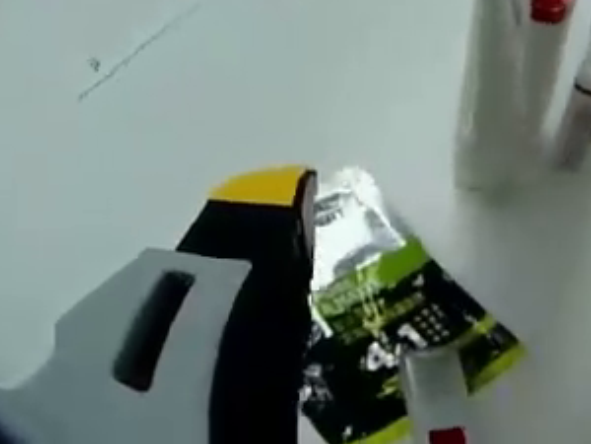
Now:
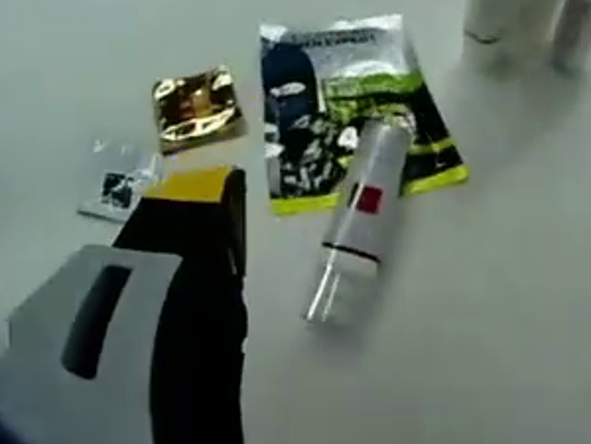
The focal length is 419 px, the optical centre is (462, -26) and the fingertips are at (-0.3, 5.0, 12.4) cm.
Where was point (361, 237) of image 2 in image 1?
out of view
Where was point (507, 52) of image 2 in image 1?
[507, 174]
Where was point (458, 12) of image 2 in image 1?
[443, 153]
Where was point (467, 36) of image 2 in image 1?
[462, 188]
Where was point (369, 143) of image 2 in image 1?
[416, 382]
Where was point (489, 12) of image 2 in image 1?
[484, 148]
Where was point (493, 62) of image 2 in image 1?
[493, 189]
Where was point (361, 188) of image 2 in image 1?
[437, 434]
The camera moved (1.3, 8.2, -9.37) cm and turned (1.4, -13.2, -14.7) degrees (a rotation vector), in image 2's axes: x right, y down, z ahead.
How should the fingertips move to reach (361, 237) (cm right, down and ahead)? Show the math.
In image 1: out of view, so can't triangulate
Depth by eye ≈ 16.5 cm
Right of the camera ≈ -4.8 cm
Down from the camera ≈ 12.4 cm
From the fingertips = (right, down, depth) - fingertips = (-4.8, 12.4, 16.5) - (-0.3, 5.0, 12.4) = (-4.5, 7.4, 4.1) cm
If I closed now, would that point be between the fingertips? no
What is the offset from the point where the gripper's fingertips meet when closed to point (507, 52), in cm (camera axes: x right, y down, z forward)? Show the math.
In image 1: (507, 174)
Lens distortion: too large to triangulate
Depth by eye ≈ 32.1 cm
Right of the camera = (x - centre x) · depth / focal length = (507 - 462) · 32.1 / 419 = 3.4 cm
Down from the camera = (y - centre y) · depth / focal length = (52 - (-26)) · 32.1 / 419 = 6.0 cm
From the fingertips = (right, down, depth) - fingertips = (3.4, 6.0, 32.1) - (-0.3, 5.0, 12.4) = (3.7, 1.0, 19.7) cm
If I closed now, would that point be between the fingertips? no
